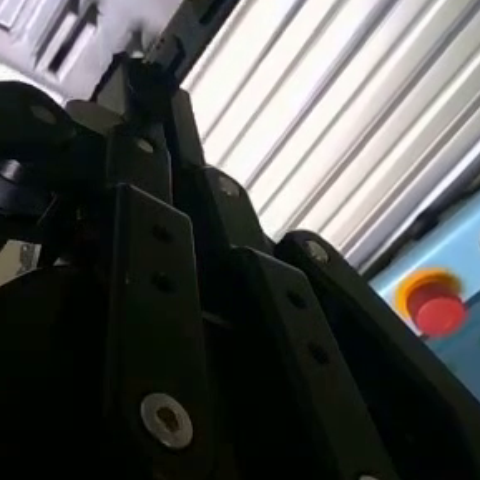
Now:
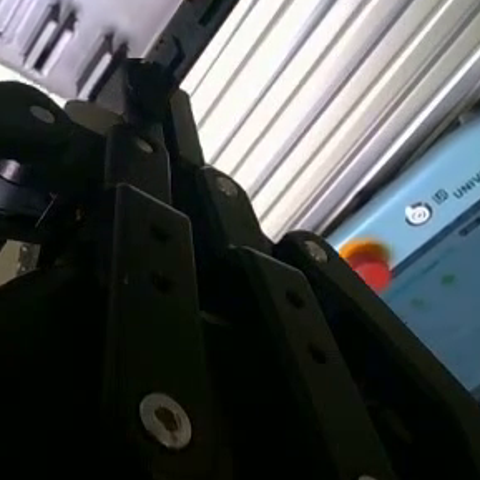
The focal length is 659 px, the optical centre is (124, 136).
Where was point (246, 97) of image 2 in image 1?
[296, 103]
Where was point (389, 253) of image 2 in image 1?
[461, 284]
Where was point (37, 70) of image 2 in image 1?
[51, 71]
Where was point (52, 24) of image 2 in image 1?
[70, 17]
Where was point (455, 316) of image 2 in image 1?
out of view
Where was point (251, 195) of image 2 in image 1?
[297, 217]
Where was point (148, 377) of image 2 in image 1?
on the gripper
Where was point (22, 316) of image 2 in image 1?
on the gripper
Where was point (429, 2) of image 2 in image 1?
out of view
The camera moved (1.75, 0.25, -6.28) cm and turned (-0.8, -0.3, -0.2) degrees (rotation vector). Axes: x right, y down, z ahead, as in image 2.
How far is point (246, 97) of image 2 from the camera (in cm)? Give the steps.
Same point in image 1: (296, 103)
Lens distortion: small
With the camera's turn undone = (296, 103) rotated by (0.8, 0.3, 0.2) degrees = (300, 94)
Disparity in x = 300 - 246 = 54 px
Pixels from centre = 300 - 124 = 176 px
Depth = (focal length × move right - pixels from centre × move ahead) / disparity = (659 × 1.75 - 176 × (-6.28)) / 54 = (1153.25 - (-1105.28)) / 54 = 2258.53 / 54 = 41.8 cm
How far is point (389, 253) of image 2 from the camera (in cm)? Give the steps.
Same point in image 1: (461, 284)
Lens distortion: small
With the camera's turn undone = (461, 284) rotated by (0.8, 0.3, 0.2) degrees = (464, 276)
Disparity in x = 464 - 389 = 75 px
Pixels from centre = 464 - 124 = 340 px
Depth = (focal length × move right - pixels from centre × move ahead) / disparity = (659 × 1.75 - 340 × (-6.28)) / 75 = (1153.25 - (-2135.2)) / 75 = 3288.45 / 75 = 43.8 cm
